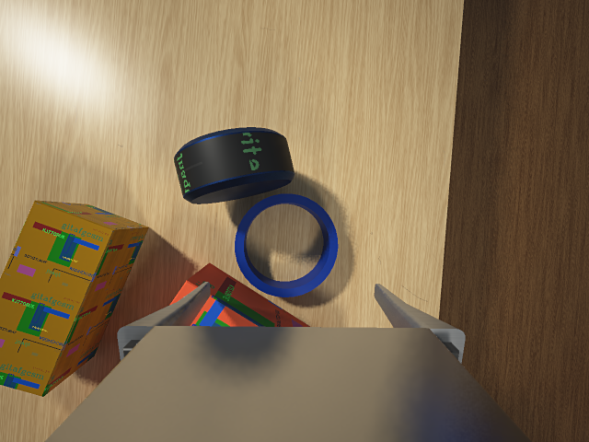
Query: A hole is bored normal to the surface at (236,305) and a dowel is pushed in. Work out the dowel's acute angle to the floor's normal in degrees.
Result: roughly 89 deg
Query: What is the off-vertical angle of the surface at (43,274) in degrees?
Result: roughly 90 deg
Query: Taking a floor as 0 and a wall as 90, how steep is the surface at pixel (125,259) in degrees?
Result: roughly 90 deg
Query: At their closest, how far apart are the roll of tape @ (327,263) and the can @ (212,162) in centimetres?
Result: roughly 0.6 cm
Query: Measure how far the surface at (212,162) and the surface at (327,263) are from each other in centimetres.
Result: roughly 12.8 cm
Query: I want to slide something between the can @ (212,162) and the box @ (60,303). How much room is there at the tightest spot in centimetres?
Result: roughly 5.1 cm
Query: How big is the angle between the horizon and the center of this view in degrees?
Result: roughly 83 deg
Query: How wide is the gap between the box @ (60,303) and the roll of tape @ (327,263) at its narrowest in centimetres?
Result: roughly 8.0 cm
